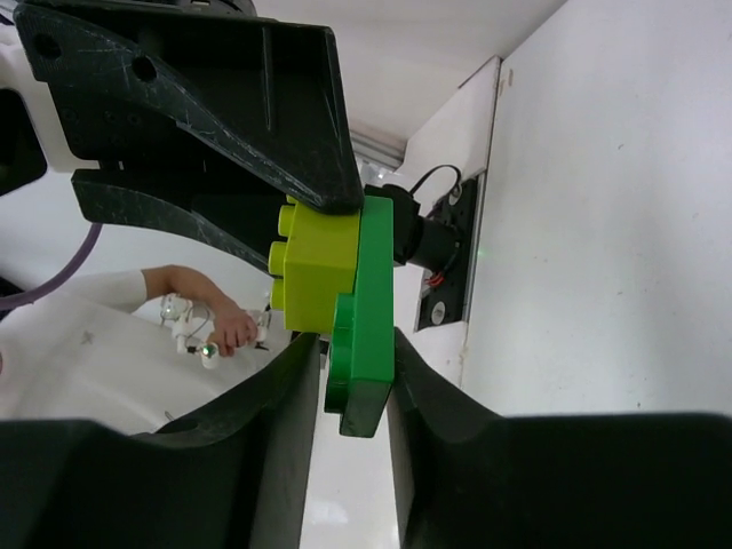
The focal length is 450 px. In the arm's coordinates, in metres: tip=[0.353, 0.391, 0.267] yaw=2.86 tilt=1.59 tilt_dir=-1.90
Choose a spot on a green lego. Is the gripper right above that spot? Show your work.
Green lego: at (361, 345)
Spot straight below the gripper: (352, 336)
Gap right in the image: about 0.030 m
Gap up in the image: about -0.026 m
Image right, in the arm's axes = (cos(yaw), sin(yaw)) = (cos(2.86), sin(2.86)) = (-0.961, 0.278)
Image up, in the arm's axes = (-sin(yaw), cos(yaw)) = (-0.278, -0.961)
Move = gap right * image right + gap up * image up = 0.030 * (-0.961, 0.278) + (-0.026) * (-0.278, -0.961) = (-0.022, 0.033) m
Target = tip + move = (0.353, 0.391) + (-0.022, 0.033) = (0.331, 0.424) m
Distance to move = sqrt((-0.022)^2 + 0.033^2) = 0.040 m
Lined up (within 0.02 m)? 0.040 >= 0.02, so no
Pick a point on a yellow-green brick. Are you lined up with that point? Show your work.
Yellow-green brick: at (316, 262)
Spot straight below the gripper: (352, 336)
Gap right in the image: about 0.027 m (measured parallel to the ground, though from here the point appears left of the landing spot)
Gap up in the image: about 0.000 m
Image right, in the arm's axes = (cos(yaw), sin(yaw)) = (cos(2.86), sin(2.86)) = (-0.961, 0.278)
Image up, in the arm's axes = (-sin(yaw), cos(yaw)) = (-0.278, -0.961)
Move = gap right * image right + gap up * image up = 0.027 * (-0.961, 0.278) + 0.000 * (-0.278, -0.961) = (-0.026, 0.008) m
Target = tip + move = (0.353, 0.391) + (-0.026, 0.008) = (0.327, 0.399) m
Distance to move = sqrt((-0.026)^2 + 0.008^2) = 0.027 m
Lined up (within 0.02 m)? 0.027 >= 0.02, so no
